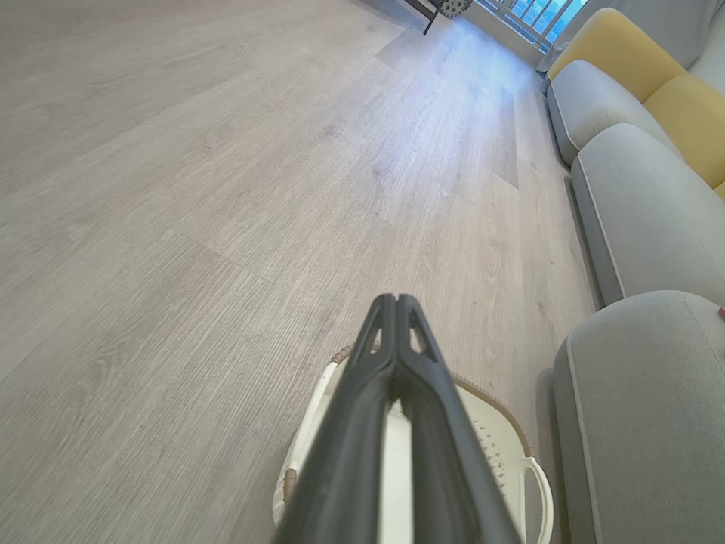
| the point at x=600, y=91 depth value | 172 centimeters. |
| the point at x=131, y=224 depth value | 60 centimeters. |
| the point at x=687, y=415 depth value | 43 centimeters. |
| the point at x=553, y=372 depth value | 80 centimeters. |
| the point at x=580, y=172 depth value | 149 centimeters. |
